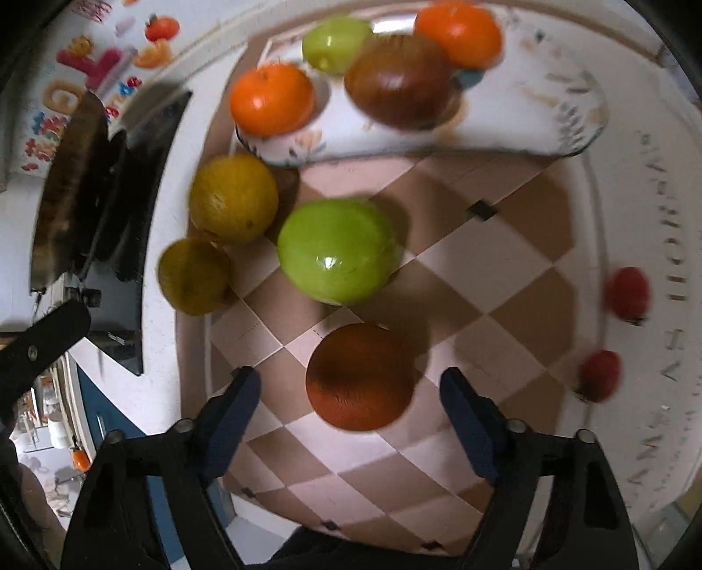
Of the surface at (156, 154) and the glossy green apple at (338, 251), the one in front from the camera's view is the glossy green apple at (338, 251).
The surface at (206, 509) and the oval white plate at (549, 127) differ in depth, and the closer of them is the surface at (206, 509).
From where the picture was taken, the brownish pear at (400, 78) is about 9.9 centimeters away.
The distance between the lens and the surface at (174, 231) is 23.1 centimeters.
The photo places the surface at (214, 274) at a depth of 16.8 centimeters.
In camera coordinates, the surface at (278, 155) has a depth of 16.1 centimeters.
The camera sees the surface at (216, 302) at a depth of 17.7 centimeters.
